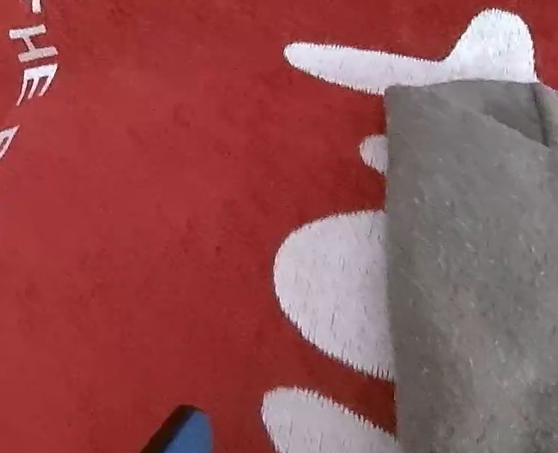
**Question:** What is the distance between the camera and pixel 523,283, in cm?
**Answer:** 13.5

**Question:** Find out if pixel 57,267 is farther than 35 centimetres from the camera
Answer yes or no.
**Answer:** No

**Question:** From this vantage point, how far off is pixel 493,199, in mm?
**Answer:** 150

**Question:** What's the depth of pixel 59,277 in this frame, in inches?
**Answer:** 7.1

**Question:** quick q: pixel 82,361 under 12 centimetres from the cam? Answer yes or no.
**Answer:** No

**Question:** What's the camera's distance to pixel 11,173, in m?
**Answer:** 0.224

